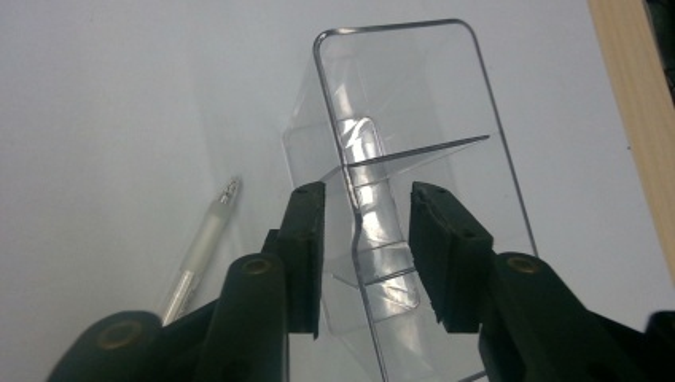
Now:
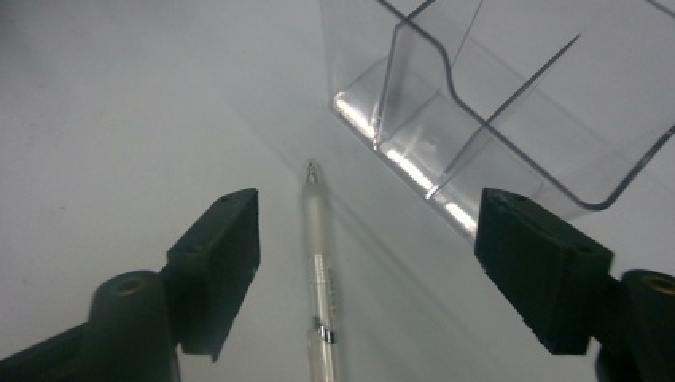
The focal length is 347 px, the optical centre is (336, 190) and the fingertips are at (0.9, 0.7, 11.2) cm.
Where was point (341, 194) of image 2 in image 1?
[244, 224]
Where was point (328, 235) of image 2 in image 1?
[209, 257]
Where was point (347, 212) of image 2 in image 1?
[241, 242]
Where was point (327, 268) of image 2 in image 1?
[191, 287]
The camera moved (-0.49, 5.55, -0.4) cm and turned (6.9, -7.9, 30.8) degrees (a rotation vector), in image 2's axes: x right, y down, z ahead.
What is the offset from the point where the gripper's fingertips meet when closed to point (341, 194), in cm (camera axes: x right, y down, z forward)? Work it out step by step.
Same point in image 1: (244, 224)
Lens distortion: small
Without the rotation = (244, 224) rotated by (-6.9, 7.9, -30.8) degrees = (331, 294)
Parallax in y = 294 - 194 = 100 px
Pixels from centre = 294 - 190 = 104 px
Depth = (focal length × move down - pixels from centre × move ahead) / parallax = (347 × 5.55 - 104 × (-0.4)) / 100 = (1925.85 - (-41.6)) / 100 = 1967.45 / 100 = 19.7 cm
Right of the camera = (x - centre x) × depth / focal length = (341 - 336) × 19.7 / 347 = 0.3 cm
Down from the camera = (y - centre y) × depth / focal length = (194 - 190) × 19.7 / 347 = 0.2 cm
Offset = (right, down, depth) - fingertips = (0.3, 0.2, 19.7) - (0.9, 0.7, 11.2) = (-0.6, -0.5, 8.5) cm
Between the fingers? no
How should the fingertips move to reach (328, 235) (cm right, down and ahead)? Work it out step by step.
Same point in image 1: (209, 257)
Lens distortion: small
Without the rotation = (209, 257) rotated by (-6.9, 7.9, -30.8) degrees = (318, 341)
Parallax in y = 341 - 235 = 106 px
Pixels from centre = 341 - 190 = 151 px
Depth = (focal length × move down - pixels from centre × move ahead) / parallax = (347 × 5.55 - 151 × (-0.4)) / 106 = (1925.85 - (-60.4)) / 106 = 1986.25 / 106 = 18.7 cm
Right of the camera = (x - centre x) × depth / focal length = (328 - 336) × 18.7 / 347 = -0.4 cm
Down from the camera = (y - centre y) × depth / focal length = (235 - 190) × 18.7 / 347 = 2.4 cm
Offset = (right, down, depth) - fingertips = (-0.4, 2.4, 18.7) - (0.9, 0.7, 11.2) = (-1.3, 1.7, 7.5) cm
Between the fingers? no
